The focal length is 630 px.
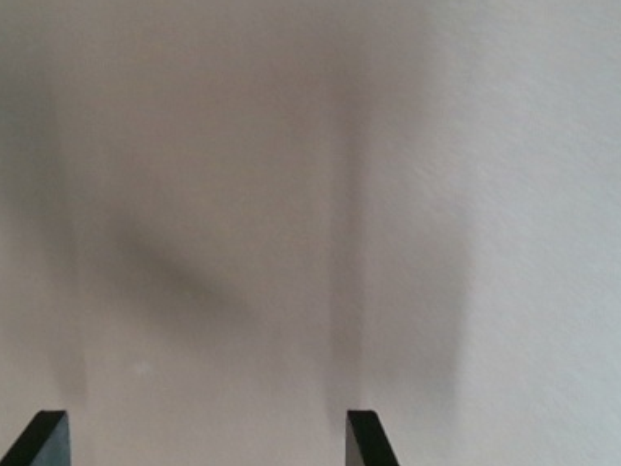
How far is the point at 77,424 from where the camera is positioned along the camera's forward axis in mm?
169

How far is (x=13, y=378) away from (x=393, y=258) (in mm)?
106

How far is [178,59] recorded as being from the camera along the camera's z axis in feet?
0.45

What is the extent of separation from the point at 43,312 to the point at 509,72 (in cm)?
12.6

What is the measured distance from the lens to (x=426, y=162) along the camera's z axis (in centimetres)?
14.3

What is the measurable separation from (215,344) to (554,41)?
0.10 meters

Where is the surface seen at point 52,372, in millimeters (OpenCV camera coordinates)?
(-69, 37, 164)

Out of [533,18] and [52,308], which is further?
[52,308]

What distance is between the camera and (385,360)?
159mm

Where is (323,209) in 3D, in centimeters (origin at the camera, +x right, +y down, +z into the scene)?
(0.3, -0.6, 14.7)

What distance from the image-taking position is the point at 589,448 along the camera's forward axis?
163mm

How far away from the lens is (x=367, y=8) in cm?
13.4

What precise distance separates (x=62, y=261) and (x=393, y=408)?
9.1 cm

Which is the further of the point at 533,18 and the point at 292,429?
the point at 292,429

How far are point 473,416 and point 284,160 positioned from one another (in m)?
0.08

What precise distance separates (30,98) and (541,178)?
118mm

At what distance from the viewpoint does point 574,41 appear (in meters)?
0.13

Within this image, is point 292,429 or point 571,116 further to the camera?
point 292,429

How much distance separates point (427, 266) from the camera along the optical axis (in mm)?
151

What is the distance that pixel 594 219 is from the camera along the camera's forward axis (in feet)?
0.48

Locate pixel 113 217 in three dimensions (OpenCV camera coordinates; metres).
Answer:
(-0.048, -0.004, 0.150)
